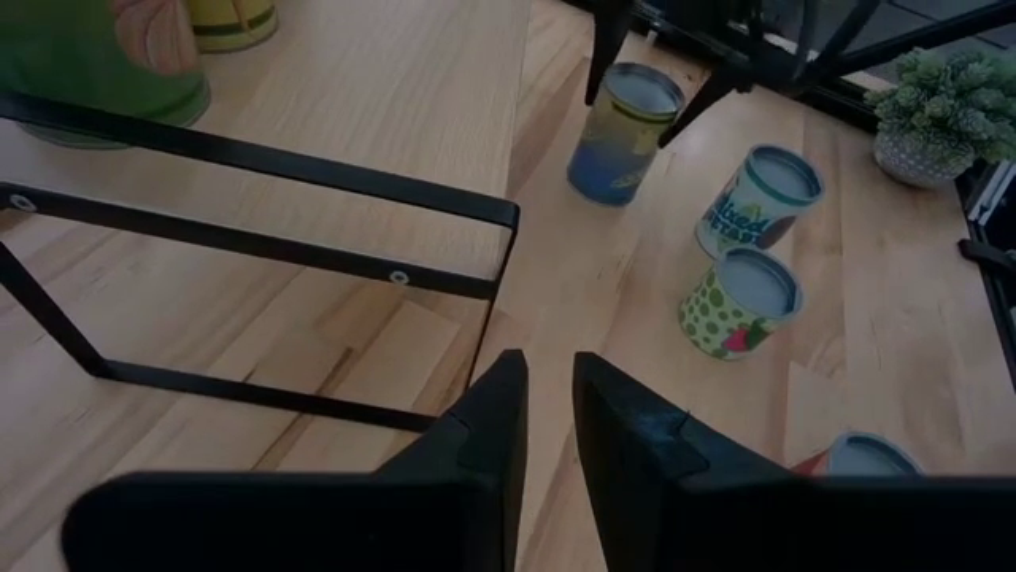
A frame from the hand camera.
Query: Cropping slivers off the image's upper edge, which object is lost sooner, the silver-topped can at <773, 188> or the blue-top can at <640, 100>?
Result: the blue-top can
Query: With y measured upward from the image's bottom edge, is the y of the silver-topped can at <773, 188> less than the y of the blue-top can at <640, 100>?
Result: yes
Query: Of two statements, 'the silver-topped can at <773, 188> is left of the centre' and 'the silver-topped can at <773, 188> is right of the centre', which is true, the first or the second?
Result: the second
